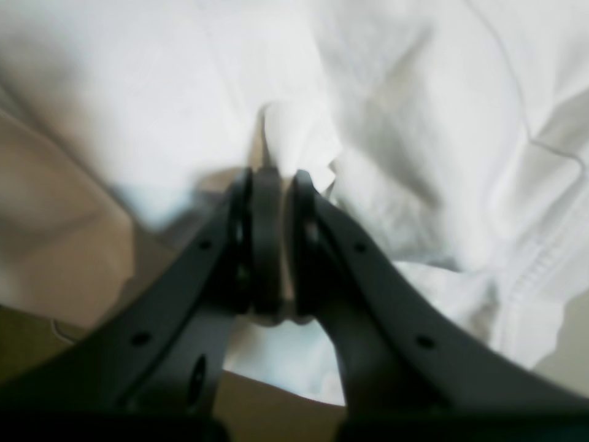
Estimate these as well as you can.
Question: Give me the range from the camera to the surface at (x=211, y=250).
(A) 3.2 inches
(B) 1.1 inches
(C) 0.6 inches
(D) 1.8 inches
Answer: A

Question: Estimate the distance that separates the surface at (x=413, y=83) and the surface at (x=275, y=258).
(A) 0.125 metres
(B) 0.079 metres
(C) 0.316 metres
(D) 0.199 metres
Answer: B

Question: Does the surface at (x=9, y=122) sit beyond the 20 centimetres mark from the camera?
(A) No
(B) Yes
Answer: A

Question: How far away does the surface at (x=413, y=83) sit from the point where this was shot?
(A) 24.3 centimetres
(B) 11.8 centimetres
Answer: B

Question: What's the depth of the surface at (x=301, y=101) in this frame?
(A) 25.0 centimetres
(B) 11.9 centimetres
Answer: B

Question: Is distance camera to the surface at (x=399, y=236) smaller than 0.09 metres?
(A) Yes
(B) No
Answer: B

